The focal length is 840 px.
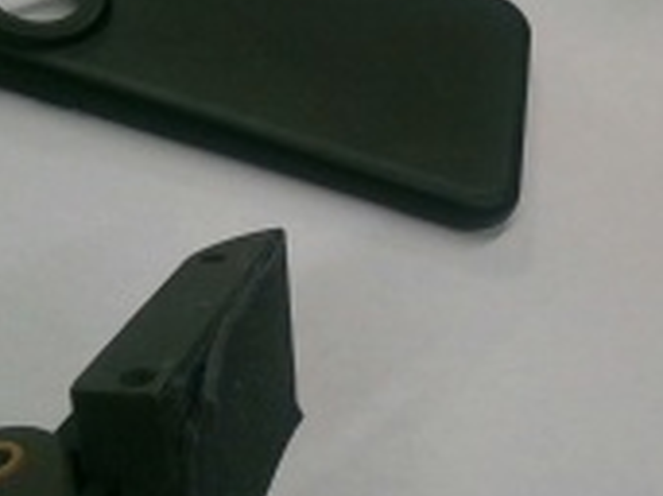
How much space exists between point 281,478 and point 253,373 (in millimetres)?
78

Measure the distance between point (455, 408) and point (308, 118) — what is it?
7.3 centimetres

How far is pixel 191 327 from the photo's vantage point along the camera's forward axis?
79 millimetres

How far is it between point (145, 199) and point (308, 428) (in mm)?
59

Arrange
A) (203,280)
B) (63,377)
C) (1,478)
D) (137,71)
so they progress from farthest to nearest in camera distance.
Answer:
(137,71) → (63,377) → (203,280) → (1,478)

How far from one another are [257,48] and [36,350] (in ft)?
0.274

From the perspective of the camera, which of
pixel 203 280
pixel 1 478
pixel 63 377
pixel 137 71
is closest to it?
pixel 1 478

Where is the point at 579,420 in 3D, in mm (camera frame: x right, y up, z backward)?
(56, -39, -182)

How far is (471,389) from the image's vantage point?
0.179 meters

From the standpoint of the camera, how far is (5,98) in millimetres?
188

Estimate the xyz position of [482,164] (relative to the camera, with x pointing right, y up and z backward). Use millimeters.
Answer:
(37, 20, -200)

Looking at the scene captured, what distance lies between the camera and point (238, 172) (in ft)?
0.633

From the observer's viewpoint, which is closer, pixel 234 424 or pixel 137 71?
pixel 234 424

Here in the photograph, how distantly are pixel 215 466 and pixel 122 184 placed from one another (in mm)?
117

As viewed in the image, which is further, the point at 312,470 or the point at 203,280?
the point at 312,470

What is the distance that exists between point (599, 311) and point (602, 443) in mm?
34

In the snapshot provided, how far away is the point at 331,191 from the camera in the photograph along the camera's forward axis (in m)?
0.197

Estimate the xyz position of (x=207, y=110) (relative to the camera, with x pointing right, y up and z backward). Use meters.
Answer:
(-0.026, 0.029, -0.189)

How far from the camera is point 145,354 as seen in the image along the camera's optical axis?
7.4cm

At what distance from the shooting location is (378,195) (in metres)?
0.195

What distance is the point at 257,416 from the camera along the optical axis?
0.296ft

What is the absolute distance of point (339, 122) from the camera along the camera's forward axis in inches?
7.71

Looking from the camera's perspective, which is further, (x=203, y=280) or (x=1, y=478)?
(x=203, y=280)
